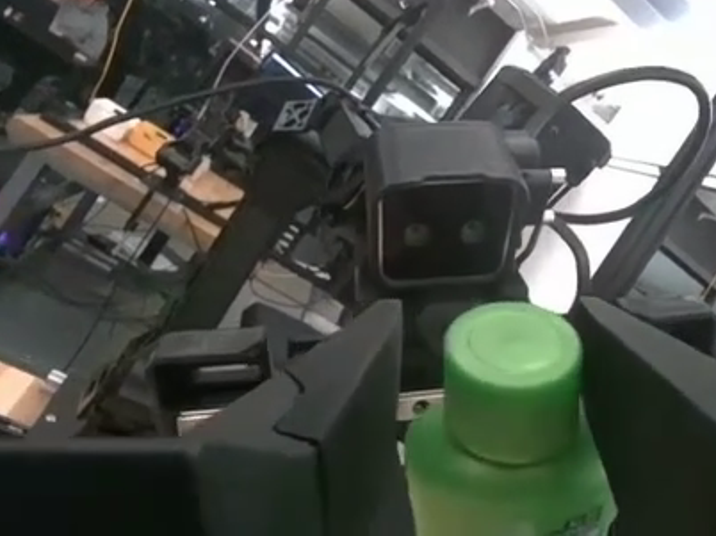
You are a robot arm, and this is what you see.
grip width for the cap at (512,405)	21 millimeters
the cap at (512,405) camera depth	86 millimeters
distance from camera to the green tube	91 millimeters
